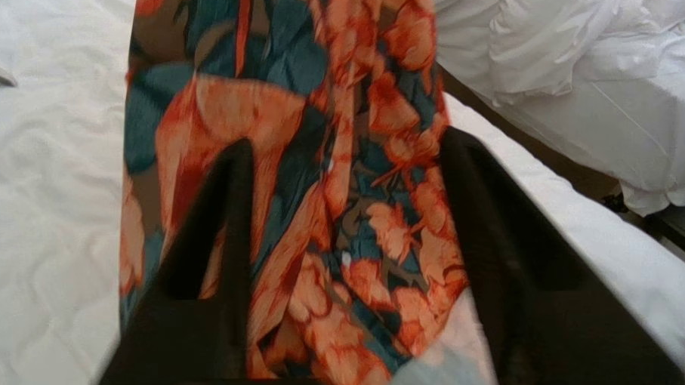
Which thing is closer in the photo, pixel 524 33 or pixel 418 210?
pixel 418 210

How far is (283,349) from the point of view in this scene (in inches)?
17.48

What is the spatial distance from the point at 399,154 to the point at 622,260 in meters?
0.33

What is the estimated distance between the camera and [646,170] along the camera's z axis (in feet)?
3.70

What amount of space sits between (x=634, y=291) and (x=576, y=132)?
0.66 metres

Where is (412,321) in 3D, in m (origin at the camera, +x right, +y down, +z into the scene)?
(0.067, 0.125, 0.490)

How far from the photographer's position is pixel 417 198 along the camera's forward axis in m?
0.53

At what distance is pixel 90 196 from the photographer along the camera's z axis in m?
0.53

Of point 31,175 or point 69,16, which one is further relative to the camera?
point 69,16

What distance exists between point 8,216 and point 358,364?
396mm

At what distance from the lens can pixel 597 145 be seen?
1.16 m

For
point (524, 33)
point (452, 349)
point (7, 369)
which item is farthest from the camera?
point (524, 33)

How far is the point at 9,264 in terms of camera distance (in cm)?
46.1

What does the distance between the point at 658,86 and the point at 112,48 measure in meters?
1.03

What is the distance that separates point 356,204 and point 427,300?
0.12 metres

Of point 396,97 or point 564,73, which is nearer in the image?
point 396,97

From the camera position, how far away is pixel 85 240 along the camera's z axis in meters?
0.50

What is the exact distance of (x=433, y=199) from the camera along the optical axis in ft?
1.75

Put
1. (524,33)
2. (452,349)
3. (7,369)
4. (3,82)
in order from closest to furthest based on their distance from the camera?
1. (7,369)
2. (452,349)
3. (3,82)
4. (524,33)

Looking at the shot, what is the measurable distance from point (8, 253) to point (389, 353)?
1.283ft

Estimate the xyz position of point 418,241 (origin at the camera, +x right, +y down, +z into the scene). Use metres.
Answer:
(0.078, 0.051, 0.527)

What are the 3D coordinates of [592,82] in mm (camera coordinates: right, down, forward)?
(540, -241, 1091)

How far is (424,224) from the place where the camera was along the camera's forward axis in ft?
1.74
